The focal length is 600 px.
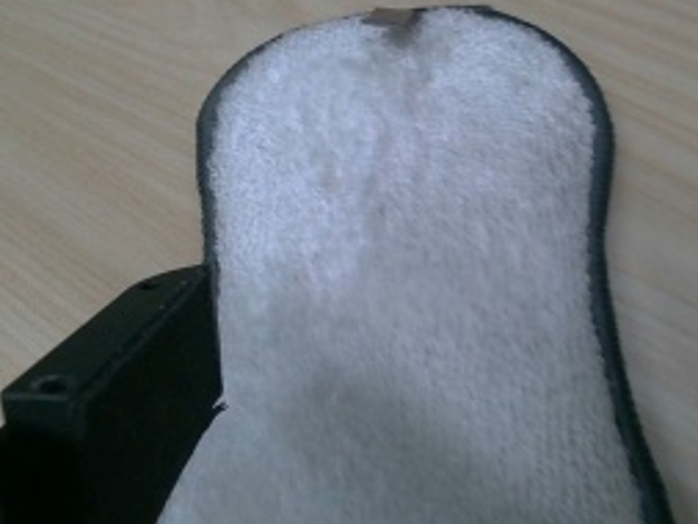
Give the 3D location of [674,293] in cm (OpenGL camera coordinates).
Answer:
(7.3, -0.7, -12.8)

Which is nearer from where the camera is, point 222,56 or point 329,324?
point 329,324

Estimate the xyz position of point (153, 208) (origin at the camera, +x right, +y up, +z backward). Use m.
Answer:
(-0.050, 0.014, -0.160)

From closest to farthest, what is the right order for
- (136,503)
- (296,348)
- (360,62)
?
(136,503) < (296,348) < (360,62)

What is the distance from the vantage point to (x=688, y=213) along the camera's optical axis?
5.26 inches

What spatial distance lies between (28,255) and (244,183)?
5.9cm

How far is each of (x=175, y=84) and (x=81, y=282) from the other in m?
0.061

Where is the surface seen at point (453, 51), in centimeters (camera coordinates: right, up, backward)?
(2.9, 5.8, -16.0)

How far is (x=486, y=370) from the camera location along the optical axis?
12.6cm

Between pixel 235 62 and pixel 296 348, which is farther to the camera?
pixel 235 62

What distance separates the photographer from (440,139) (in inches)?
5.91

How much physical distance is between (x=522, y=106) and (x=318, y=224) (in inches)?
2.38

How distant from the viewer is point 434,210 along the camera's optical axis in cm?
14.3

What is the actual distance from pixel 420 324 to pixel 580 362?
0.035 meters

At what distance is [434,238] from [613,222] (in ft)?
0.140

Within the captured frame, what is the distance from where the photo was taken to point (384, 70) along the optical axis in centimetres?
16.2

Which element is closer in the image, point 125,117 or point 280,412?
point 280,412

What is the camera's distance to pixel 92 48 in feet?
0.606

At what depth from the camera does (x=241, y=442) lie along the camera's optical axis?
0.130 metres

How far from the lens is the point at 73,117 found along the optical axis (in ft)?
0.576

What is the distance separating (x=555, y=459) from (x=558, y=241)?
49 mm

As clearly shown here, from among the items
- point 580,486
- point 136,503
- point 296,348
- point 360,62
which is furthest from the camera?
point 360,62

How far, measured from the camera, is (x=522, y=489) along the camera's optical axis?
116 mm
